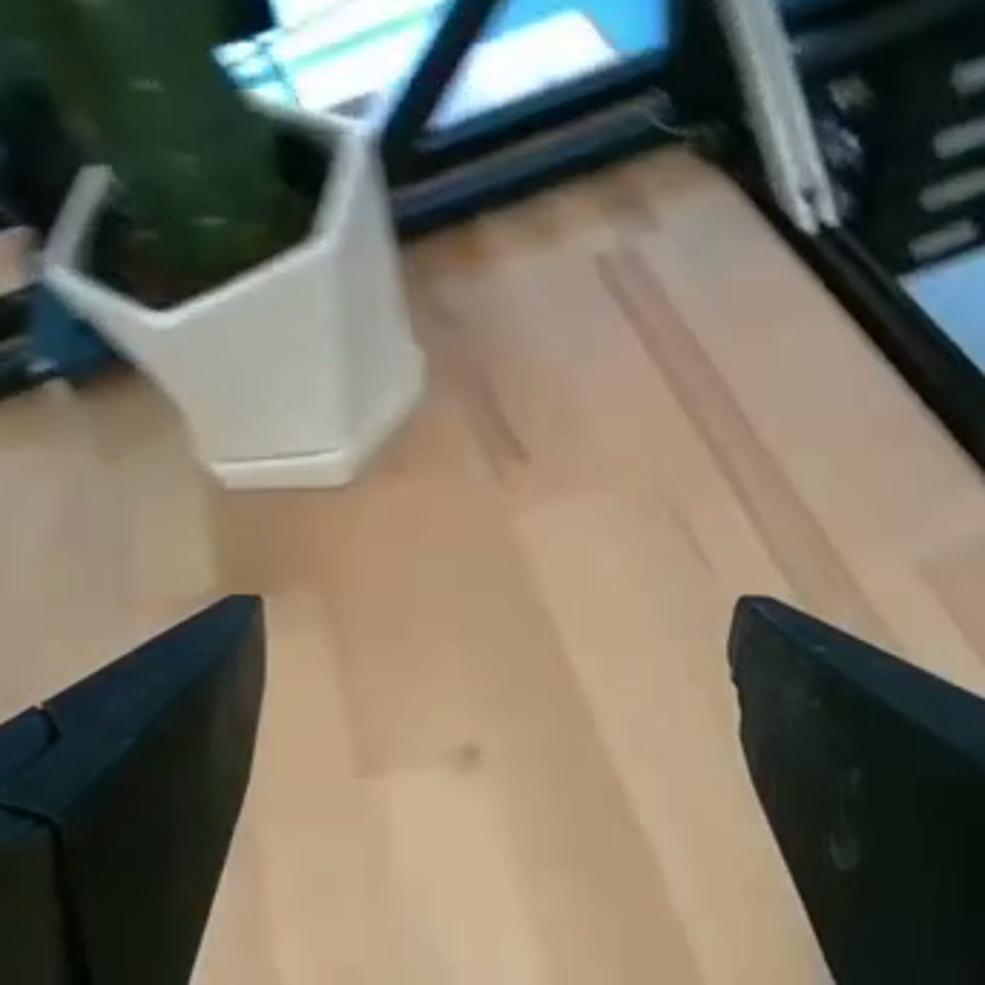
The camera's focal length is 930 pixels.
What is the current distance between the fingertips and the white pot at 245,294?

roughly 0.281 m

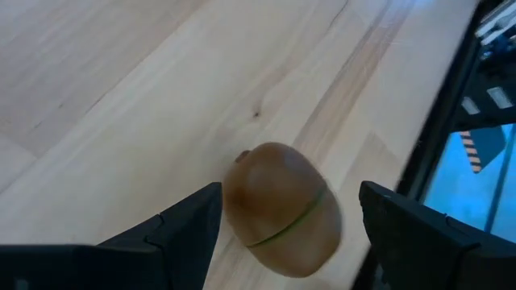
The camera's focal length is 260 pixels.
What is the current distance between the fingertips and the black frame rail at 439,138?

roughly 0.189 m

